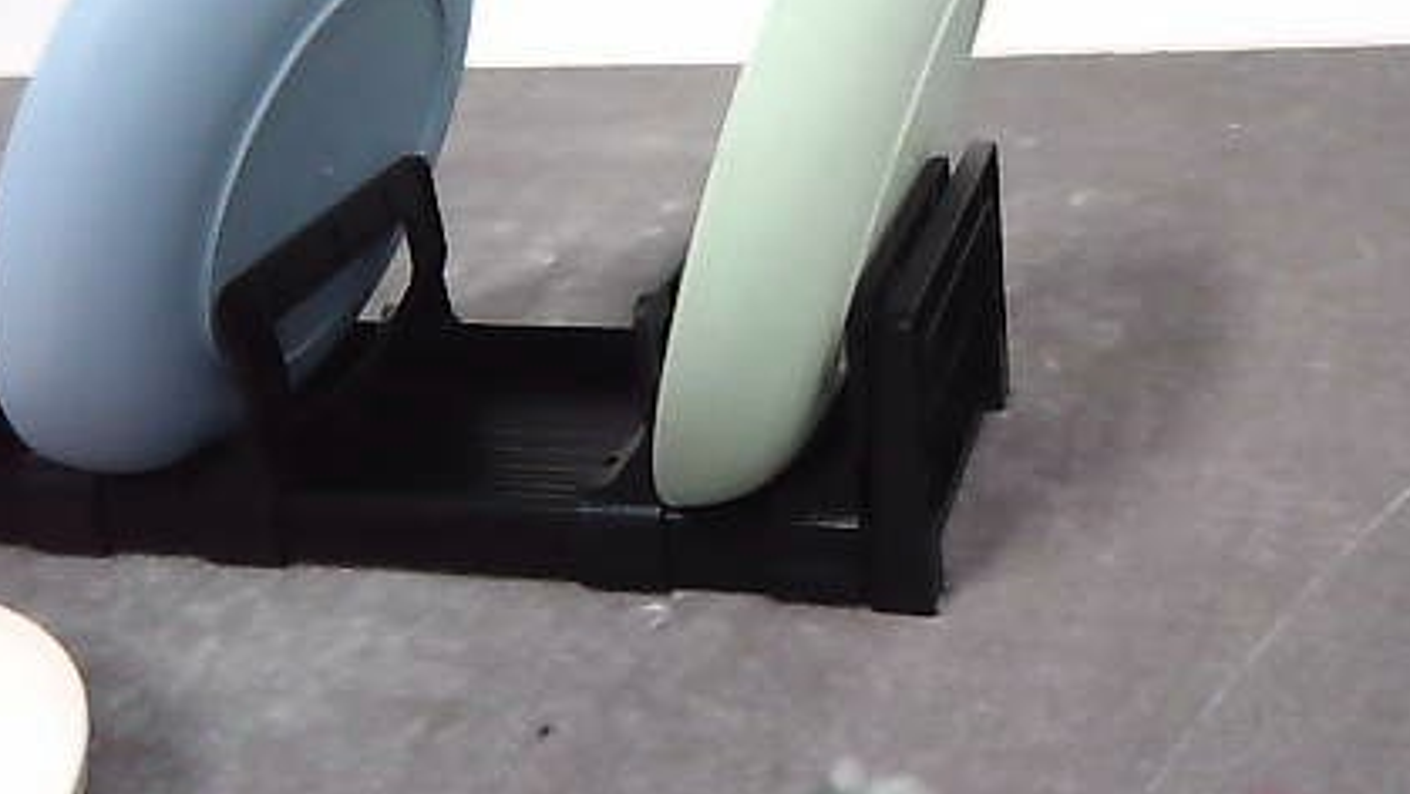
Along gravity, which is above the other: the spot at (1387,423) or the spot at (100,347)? the spot at (100,347)
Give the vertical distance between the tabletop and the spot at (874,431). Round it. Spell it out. five centimetres
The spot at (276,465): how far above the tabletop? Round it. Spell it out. three centimetres
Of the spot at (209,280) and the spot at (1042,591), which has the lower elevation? the spot at (1042,591)
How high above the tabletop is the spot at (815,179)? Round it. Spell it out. twelve centimetres
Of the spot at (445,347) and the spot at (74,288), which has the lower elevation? the spot at (445,347)
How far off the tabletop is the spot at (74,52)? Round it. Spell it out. fifteen centimetres
